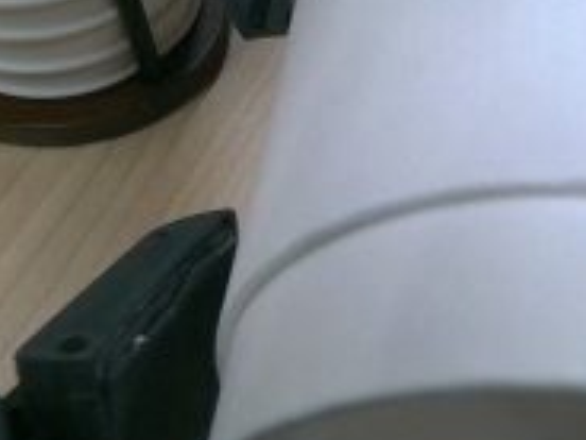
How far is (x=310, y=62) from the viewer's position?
0.234 ft

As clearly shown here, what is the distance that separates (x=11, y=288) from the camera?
0.214m

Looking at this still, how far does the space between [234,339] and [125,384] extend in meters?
0.013

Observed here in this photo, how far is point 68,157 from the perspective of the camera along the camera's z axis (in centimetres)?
23.4

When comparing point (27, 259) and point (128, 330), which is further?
point (27, 259)

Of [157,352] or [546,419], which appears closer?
[546,419]

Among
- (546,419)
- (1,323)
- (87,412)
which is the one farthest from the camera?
(1,323)

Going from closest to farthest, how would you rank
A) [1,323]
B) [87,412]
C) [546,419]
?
[546,419]
[87,412]
[1,323]

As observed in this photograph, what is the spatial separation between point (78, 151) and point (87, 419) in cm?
17.7

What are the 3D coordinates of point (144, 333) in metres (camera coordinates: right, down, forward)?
(-0.014, 0.011, 0.075)

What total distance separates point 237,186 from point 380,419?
7.11 inches

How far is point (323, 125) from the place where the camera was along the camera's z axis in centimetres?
6.4

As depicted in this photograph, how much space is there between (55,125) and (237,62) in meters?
0.063

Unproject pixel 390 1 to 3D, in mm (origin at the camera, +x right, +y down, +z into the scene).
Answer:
(9, -21, 65)

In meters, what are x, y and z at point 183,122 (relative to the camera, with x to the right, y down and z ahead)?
(-0.035, -0.032, 0.241)

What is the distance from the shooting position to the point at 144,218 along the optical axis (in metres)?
0.224

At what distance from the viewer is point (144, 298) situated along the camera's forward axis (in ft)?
0.255

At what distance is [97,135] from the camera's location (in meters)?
0.235

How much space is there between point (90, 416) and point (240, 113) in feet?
0.594

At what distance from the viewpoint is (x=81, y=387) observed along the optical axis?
69 mm

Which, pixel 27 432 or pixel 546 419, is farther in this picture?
pixel 27 432

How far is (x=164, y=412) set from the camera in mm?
77
